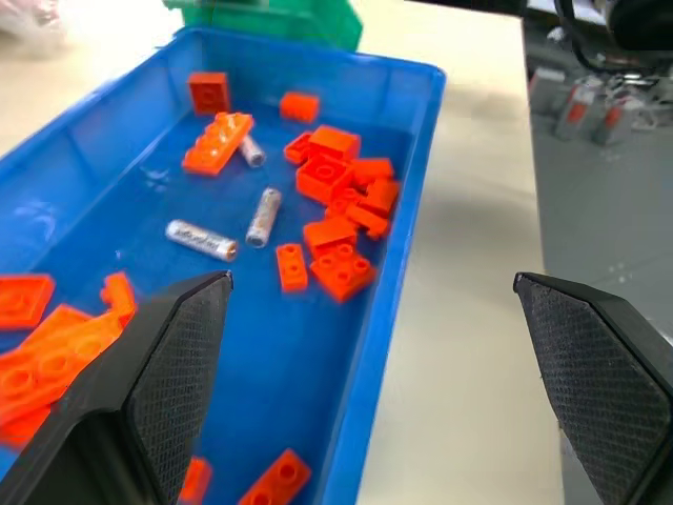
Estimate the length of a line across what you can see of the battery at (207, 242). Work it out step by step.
Real size ~ 4.6 cm
Edges: (167, 227), (236, 253)
Size in pixels = sqrt((236 - 167)**2 + (253 - 227)**2) = 74 px
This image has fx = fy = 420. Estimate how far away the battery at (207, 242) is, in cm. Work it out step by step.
Depth = focal length * real size / size in pixels = 420 * 4.6 / 74 = 26.1 cm
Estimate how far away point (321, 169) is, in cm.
28.5
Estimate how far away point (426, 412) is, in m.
0.20
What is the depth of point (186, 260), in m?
0.25
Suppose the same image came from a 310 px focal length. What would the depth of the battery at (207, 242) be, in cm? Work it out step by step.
Depth = focal length * real size / size in pixels = 310 * 4.6 / 74 = 19.3 cm
